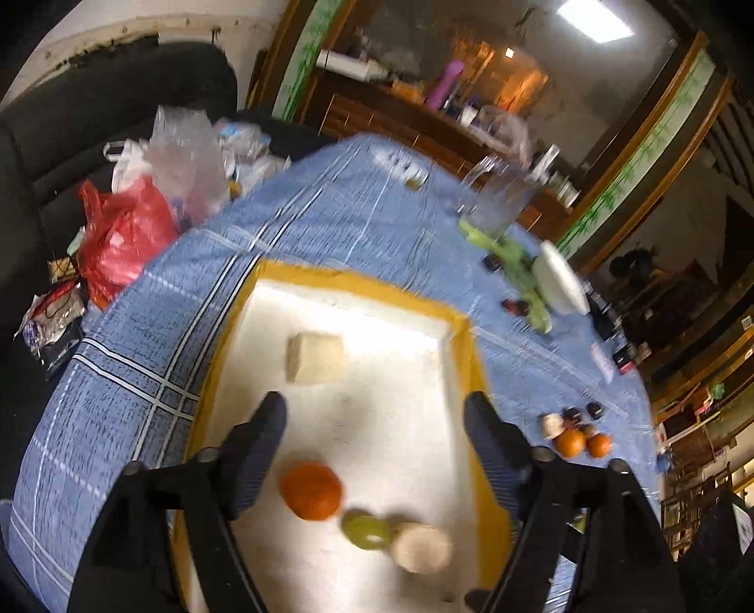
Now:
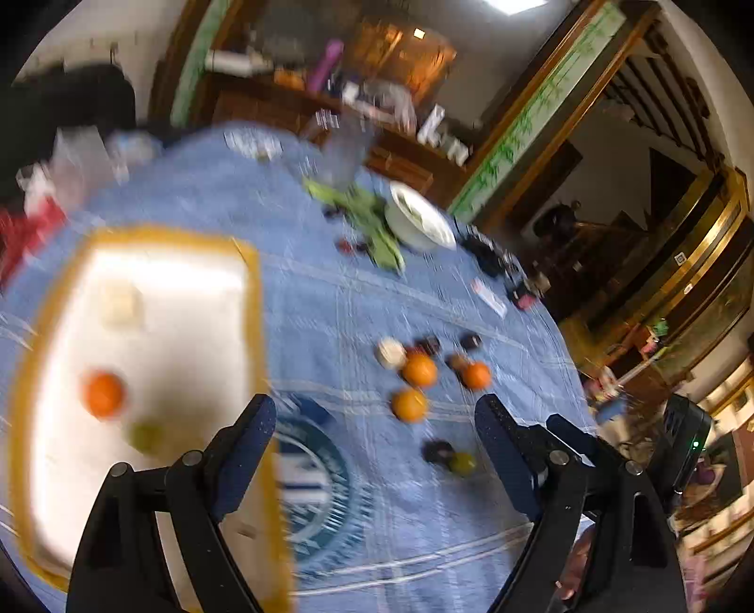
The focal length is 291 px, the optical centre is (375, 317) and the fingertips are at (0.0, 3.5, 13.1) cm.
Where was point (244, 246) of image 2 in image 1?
[457, 314]
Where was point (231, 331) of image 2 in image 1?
[436, 405]
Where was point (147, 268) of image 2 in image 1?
[333, 315]
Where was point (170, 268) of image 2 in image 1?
[365, 322]
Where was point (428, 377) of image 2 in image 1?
[576, 451]
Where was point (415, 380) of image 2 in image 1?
[566, 452]
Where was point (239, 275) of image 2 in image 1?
[439, 340]
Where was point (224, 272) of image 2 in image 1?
[423, 334]
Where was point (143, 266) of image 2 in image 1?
[329, 314]
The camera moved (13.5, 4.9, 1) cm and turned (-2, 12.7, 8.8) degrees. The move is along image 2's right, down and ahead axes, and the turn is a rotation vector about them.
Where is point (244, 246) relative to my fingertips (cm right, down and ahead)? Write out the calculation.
Match in image 1: (457, 314)
Lens distortion: too large to triangulate
Depth by eye ~ 24.3 cm
Right of the camera ~ -12.1 cm
Down from the camera ~ -6.5 cm
Offset = (right, down, depth) - fingertips = (-12.1, -6.5, 24.3) - (0.0, 3.5, 13.1) = (-12.1, -10.0, 11.2) cm
Between the fingers? no
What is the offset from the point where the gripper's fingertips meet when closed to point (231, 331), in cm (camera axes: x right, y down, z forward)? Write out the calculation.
Match in image 1: (436, 405)
Lens distortion: too large to triangulate
Depth by eye ~ 23.1 cm
Right of the camera ~ -12.6 cm
Down from the camera ~ 1.2 cm
Offset = (right, down, depth) - fingertips = (-12.6, 1.2, 23.1) - (0.0, 3.5, 13.1) = (-12.6, -2.3, 10.0) cm
Between the fingers? no
